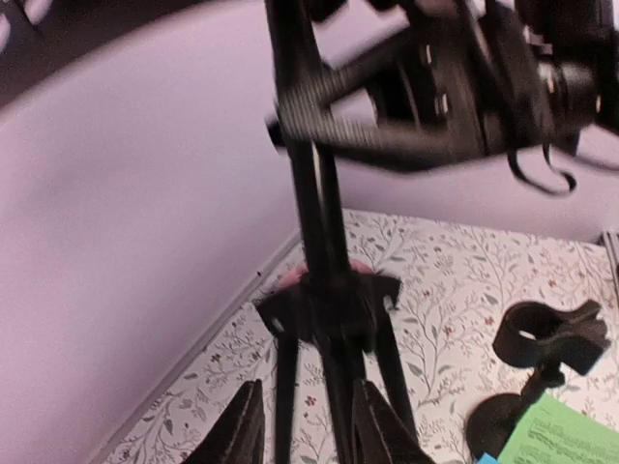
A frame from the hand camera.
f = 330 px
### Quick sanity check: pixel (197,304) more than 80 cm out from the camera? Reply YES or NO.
NO

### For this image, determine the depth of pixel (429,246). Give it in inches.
approx. 26.1 in

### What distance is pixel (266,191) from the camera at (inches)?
approx. 28.2 in

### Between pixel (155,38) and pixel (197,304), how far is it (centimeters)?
approx. 47.1 cm

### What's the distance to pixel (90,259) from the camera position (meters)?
approx. 0.400 m

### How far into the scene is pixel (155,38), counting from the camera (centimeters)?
approx. 42.5 cm

